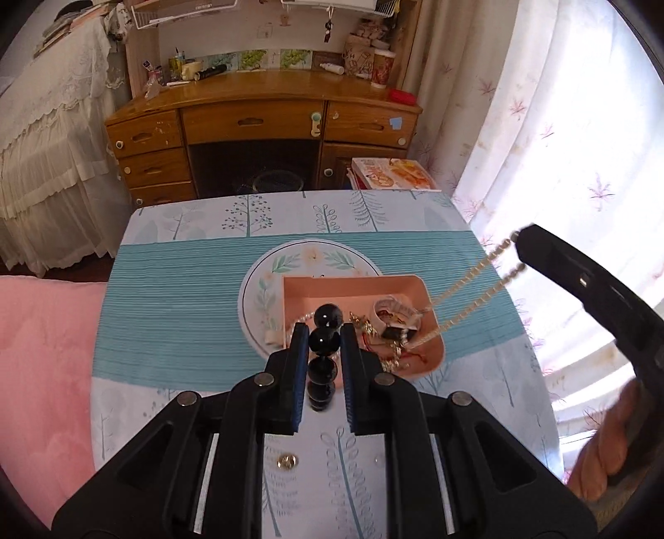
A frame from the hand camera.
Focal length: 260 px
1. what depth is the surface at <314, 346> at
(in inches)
around 4.7 inches
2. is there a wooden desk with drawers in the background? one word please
yes
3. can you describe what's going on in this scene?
a black gripper is holding a string of shiny black beads over a table with a leafy patterned cloth, while a second gripper on the right holds up a strand of pale beads. a pinkish tray of jewellery sits on the table. behind it there's a wooden desk with drawers, with sheer curtains to the right and a pink seat to the left.
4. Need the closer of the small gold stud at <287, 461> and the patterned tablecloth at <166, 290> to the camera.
the small gold stud
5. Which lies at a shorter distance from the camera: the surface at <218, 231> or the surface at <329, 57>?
the surface at <218, 231>
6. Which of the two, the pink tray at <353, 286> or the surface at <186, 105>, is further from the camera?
the surface at <186, 105>
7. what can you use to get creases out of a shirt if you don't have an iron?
steam from a hot shower
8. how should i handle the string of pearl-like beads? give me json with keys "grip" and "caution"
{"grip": "hold it gently by the strand and lift slowly", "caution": "don't yank it, as it could snag on other jewellery or snap"}
